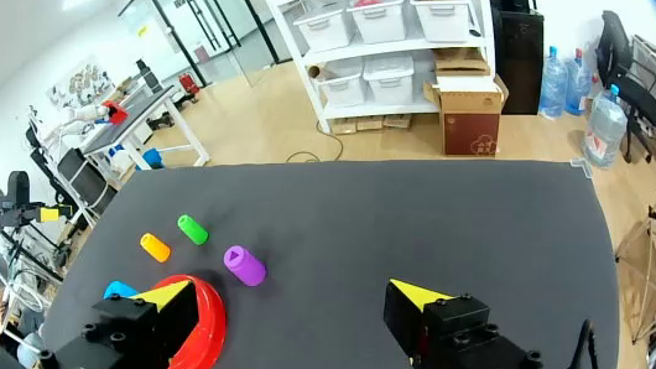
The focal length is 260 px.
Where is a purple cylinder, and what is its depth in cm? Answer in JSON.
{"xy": [238, 260], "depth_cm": 30.9}
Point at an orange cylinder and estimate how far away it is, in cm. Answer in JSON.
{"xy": [154, 245], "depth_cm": 41.2}
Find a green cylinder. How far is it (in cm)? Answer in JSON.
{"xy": [194, 232], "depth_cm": 40.8}
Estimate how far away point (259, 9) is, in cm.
348.3
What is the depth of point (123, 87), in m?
3.620
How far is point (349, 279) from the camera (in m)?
0.290
